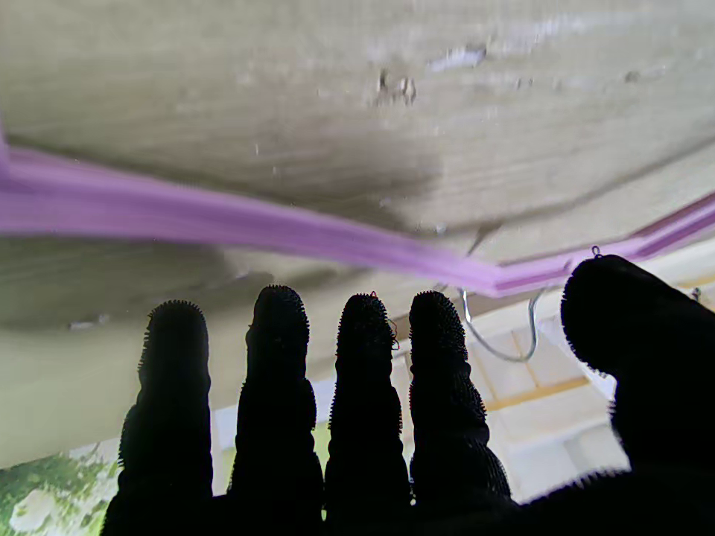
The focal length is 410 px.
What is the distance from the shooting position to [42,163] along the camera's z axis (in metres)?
0.087

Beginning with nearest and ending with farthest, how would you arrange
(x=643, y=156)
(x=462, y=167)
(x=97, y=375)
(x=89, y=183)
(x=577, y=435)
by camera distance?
(x=89, y=183)
(x=462, y=167)
(x=643, y=156)
(x=97, y=375)
(x=577, y=435)

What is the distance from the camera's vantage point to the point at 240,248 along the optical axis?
5.40 inches

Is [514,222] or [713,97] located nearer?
[713,97]

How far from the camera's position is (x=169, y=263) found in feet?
0.440

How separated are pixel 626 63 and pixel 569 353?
0.392 metres

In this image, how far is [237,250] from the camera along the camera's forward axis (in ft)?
0.454

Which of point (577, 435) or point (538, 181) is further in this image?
point (577, 435)

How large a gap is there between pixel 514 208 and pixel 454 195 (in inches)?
1.47

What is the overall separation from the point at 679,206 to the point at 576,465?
0.939ft

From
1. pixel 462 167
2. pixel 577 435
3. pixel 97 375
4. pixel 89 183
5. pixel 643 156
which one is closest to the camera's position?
pixel 89 183

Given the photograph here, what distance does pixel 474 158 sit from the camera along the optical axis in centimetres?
12.7

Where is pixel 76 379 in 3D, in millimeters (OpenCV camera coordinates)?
(-139, 55, 207)

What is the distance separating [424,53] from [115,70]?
0.060 meters

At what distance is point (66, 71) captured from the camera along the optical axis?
7.2cm

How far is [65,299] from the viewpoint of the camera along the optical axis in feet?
0.454

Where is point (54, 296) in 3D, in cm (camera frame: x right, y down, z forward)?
(-9.7, 0.9, 13.5)

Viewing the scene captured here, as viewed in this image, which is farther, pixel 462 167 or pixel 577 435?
pixel 577 435

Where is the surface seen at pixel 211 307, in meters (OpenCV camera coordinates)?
(-0.061, 0.017, 0.174)

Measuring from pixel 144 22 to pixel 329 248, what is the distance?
3.46 inches

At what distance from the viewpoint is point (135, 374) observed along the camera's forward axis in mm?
224

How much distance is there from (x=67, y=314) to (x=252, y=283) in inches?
2.49

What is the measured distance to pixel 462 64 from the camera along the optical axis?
0.092m
